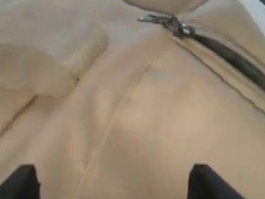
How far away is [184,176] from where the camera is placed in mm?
260

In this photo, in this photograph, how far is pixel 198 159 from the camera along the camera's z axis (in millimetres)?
267

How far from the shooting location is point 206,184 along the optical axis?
0.10 meters

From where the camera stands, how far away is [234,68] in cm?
28.9

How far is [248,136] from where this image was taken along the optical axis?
0.28m
